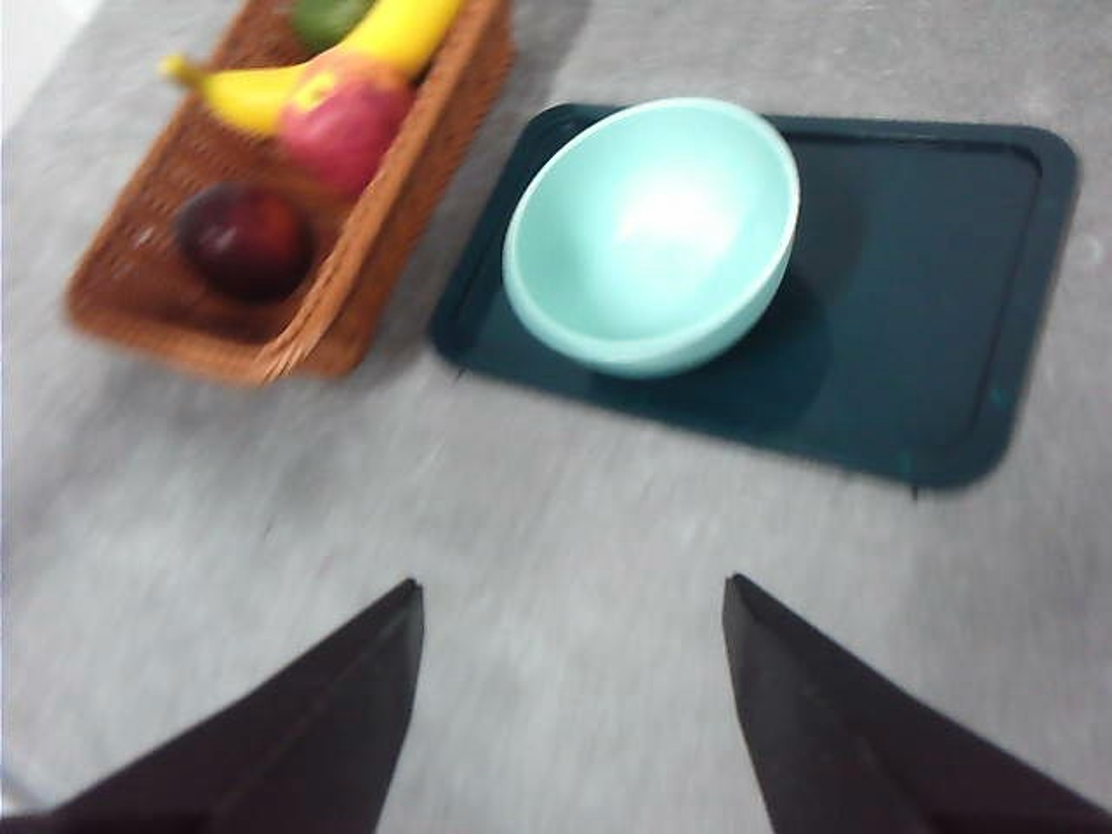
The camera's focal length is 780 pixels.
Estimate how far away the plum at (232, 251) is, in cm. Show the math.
Actual size: about 6.4 cm
Opposite edges: (204, 281), (286, 198)
Size in pixels = sqrt((286 - 204)^2 + (281 - 198)^2) = 117 px
Distance = focal length * actual size / size in pixels = 780 * 6.4 / 117 = 42.7 cm
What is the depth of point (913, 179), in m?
0.346
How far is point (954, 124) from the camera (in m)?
0.345
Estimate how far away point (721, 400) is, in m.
0.337
